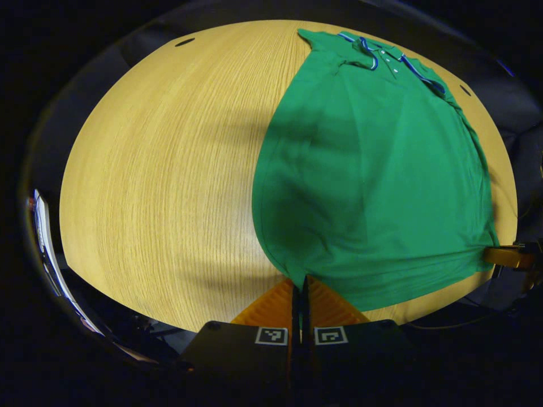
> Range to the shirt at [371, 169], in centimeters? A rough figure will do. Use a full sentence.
The range from the camera to the shirt at [371, 169] is 16 cm.
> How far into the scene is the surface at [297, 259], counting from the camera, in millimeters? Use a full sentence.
The surface at [297, 259] is at a depth of 156 mm.
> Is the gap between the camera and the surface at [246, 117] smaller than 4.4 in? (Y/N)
N.
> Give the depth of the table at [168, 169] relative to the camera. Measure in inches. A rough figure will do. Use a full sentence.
The camera sees the table at [168, 169] at a depth of 7 in.
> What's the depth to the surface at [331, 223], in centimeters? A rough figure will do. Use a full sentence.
The depth of the surface at [331, 223] is 16 cm.
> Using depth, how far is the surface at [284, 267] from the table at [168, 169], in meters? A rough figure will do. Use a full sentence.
The straight-line distance between the surface at [284, 267] and the table at [168, 169] is 0.17 m.
